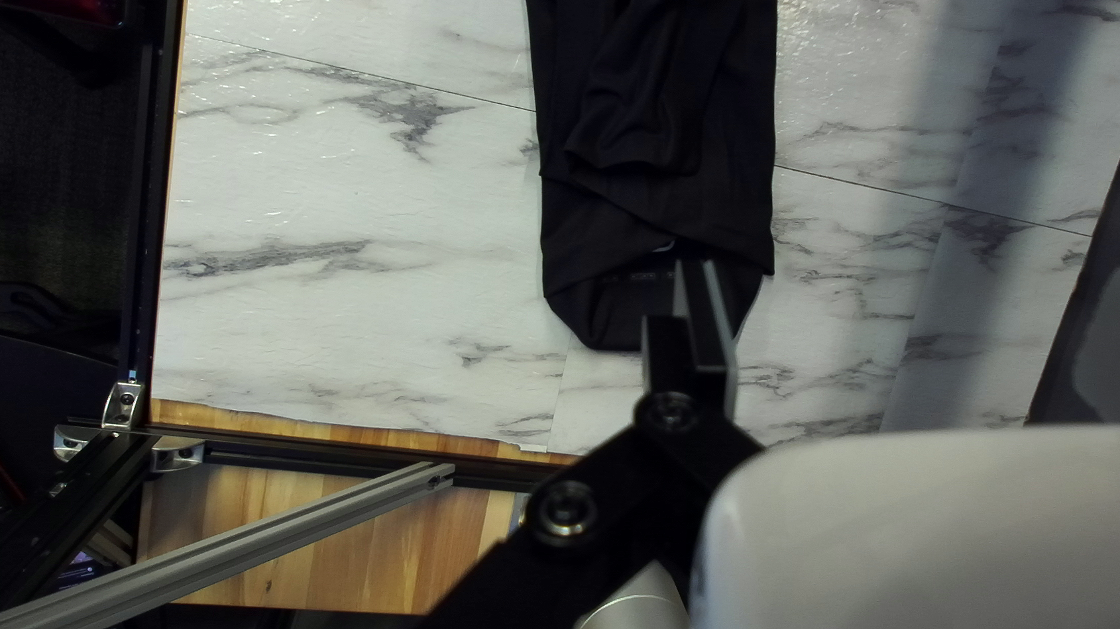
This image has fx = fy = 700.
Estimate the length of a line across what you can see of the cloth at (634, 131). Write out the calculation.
True size ≈ 18.6 cm
Endpoints: (537, 131), (773, 131)
Size in pixels = 773 − 537 = 236 px
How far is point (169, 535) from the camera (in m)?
0.560
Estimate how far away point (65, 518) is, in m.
0.416
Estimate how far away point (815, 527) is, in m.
0.070
